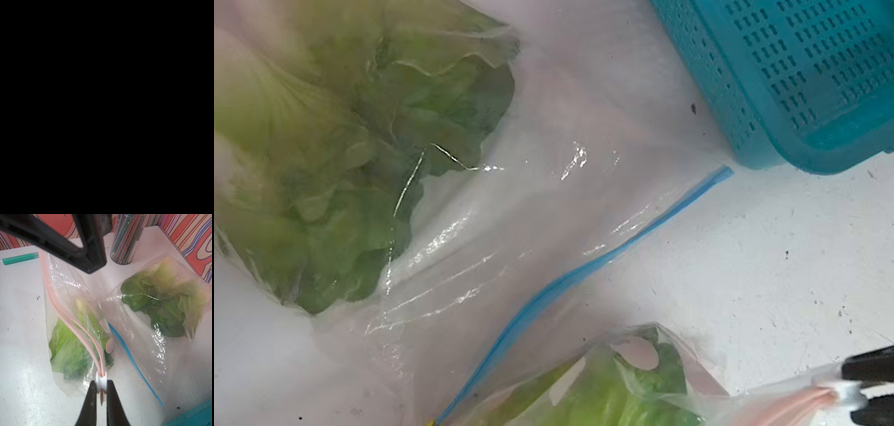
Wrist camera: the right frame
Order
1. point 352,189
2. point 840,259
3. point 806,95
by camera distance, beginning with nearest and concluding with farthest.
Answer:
point 352,189, point 840,259, point 806,95

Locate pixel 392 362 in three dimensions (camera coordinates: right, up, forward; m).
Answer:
(-0.101, -0.090, 0.324)

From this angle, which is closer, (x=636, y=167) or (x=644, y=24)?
(x=636, y=167)

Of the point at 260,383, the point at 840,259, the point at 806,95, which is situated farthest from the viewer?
the point at 806,95

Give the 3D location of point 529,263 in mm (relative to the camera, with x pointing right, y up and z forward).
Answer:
(-15, -34, 344)

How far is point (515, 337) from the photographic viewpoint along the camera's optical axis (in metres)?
0.33

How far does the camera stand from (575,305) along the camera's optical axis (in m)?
0.34

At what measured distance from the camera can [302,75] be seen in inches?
11.30

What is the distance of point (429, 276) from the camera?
0.34 meters

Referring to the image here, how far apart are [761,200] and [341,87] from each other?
28.9 cm

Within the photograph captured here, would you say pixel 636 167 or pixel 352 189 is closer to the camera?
pixel 352 189

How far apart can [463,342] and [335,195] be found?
0.12 metres

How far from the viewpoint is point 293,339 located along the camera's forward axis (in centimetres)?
32.6

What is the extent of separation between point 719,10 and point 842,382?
0.733 feet

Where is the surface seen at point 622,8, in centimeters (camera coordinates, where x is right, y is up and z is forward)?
(5.8, 15.5, 40.5)

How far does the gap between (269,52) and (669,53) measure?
27.3 cm

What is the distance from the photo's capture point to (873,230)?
0.36 meters

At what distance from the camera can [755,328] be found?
1.108 ft

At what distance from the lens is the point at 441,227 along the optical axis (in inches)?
13.74

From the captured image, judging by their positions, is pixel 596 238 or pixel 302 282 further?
pixel 596 238

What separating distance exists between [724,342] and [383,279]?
9.28 inches

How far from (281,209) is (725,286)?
0.914 ft

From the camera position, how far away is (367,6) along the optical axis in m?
0.27
